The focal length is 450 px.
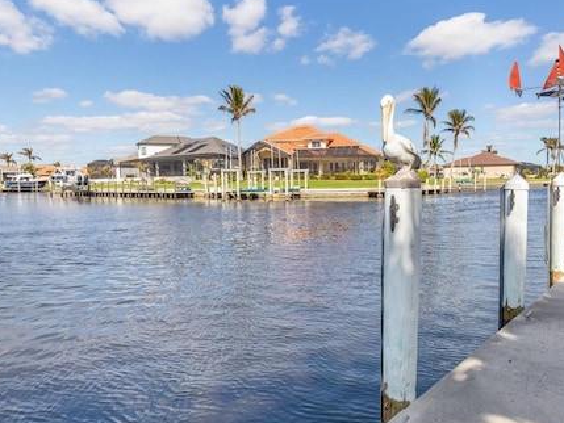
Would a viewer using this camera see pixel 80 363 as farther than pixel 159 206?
No

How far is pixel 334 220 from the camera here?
3106 cm

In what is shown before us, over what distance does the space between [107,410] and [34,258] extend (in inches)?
616

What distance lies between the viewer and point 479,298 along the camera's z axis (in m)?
10.8

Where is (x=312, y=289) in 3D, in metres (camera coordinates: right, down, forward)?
(0.86, 2.14, 12.58)

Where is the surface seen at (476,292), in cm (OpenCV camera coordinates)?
(505, 210, 1143)

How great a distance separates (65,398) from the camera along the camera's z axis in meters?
7.02

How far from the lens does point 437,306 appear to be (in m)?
10.4

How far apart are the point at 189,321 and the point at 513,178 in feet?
24.3

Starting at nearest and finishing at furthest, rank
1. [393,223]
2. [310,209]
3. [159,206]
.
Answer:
[393,223]
[310,209]
[159,206]

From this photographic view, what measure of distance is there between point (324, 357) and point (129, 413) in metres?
3.05

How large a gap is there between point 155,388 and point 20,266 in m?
13.8

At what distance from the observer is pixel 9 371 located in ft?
26.8

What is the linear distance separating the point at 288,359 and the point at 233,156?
70.2 metres

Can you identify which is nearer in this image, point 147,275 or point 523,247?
point 523,247

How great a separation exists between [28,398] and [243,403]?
126 inches

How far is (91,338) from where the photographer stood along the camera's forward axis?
955cm

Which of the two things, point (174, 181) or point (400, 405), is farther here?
point (174, 181)

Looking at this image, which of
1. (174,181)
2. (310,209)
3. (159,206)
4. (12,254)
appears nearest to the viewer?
(12,254)

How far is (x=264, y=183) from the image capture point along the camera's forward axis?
67.1 m

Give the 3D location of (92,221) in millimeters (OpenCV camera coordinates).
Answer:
(-14309, 688, 36417)

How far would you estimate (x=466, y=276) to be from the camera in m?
13.3

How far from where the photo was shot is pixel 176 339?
9255mm
